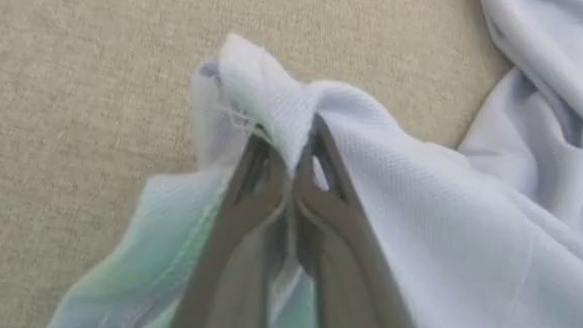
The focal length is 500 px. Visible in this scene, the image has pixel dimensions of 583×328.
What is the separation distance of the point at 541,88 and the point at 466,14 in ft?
0.224

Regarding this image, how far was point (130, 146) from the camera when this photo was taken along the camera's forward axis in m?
0.186

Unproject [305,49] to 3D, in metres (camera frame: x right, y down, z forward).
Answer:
(0.007, -0.056, 0.235)

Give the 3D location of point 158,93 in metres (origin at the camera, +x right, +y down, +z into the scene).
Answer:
(-0.054, -0.029, 0.199)

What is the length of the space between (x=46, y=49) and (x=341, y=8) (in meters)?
0.149

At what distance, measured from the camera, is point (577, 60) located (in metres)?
0.285

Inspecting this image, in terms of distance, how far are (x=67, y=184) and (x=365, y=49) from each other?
15.4cm

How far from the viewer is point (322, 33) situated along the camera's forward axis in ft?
0.803

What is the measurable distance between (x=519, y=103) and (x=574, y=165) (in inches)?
1.98

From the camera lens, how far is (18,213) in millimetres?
163

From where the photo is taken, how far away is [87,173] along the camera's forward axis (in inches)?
6.92

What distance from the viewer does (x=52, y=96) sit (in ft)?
0.603

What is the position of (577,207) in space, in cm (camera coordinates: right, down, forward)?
(11.8, 1.7, 21.3)

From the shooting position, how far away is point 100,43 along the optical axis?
201 mm

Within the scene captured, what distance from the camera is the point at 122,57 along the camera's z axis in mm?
201

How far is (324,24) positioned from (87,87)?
121mm

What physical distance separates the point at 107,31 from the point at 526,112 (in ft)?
0.683

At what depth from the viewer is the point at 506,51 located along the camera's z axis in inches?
11.07
